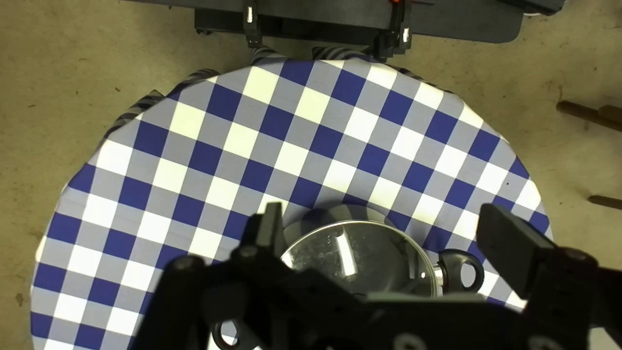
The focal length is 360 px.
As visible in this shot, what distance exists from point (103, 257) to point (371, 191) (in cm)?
43.3

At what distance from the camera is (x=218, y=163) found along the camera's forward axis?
1.756ft

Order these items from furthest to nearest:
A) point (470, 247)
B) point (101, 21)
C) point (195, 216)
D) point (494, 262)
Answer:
point (101, 21), point (470, 247), point (195, 216), point (494, 262)

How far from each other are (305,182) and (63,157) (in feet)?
3.322

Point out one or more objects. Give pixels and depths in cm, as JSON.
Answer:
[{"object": "lid", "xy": [374, 252], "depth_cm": 58.8}]

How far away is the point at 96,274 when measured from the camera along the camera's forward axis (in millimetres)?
563

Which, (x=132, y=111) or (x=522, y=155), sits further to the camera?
(x=522, y=155)

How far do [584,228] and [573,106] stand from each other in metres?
0.592

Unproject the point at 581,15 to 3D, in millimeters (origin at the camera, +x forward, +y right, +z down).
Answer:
(1359, 1025, -613)

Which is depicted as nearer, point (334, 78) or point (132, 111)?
point (334, 78)

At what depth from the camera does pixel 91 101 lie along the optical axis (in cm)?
113.5

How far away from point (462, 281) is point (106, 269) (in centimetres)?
54.6

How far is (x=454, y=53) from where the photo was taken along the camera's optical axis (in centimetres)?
133.5

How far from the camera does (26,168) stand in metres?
1.162

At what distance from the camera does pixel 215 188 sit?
546 mm

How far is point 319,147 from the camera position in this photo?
543 mm

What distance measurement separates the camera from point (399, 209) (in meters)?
0.585

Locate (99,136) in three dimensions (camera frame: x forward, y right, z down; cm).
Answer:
(117.0, -69.8, -13.0)
